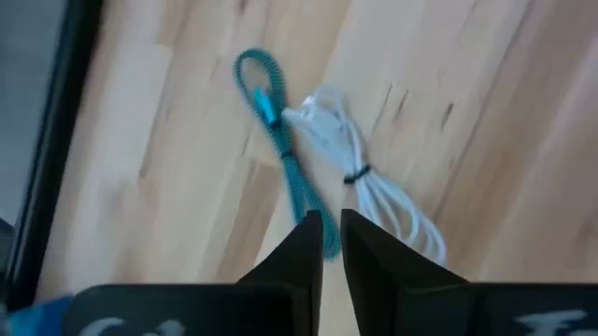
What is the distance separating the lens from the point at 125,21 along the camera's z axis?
0.27 metres

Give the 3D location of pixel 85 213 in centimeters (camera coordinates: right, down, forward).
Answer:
(-20.9, 4.1, 29.0)

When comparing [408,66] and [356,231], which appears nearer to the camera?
[356,231]

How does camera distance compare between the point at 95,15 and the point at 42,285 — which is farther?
the point at 42,285

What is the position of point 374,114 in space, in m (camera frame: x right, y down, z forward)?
(0.046, -0.036, 0.191)

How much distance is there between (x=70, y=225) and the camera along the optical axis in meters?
0.30

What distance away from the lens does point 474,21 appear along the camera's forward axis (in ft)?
0.56

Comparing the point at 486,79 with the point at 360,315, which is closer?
the point at 360,315

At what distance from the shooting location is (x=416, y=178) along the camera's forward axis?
7.20 inches

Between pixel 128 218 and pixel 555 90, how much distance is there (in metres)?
0.32

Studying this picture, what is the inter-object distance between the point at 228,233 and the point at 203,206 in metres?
0.03

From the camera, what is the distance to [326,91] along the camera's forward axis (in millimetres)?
202

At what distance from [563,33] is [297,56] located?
0.488ft

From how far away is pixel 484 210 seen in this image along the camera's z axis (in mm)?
170

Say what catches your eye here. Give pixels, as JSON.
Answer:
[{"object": "braided teal cable", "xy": [292, 172]}, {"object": "white cable", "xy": [374, 188]}]

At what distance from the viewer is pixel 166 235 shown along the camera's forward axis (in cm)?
25.4

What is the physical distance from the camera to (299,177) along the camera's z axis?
20.6 centimetres

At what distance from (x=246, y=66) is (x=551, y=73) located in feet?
0.61
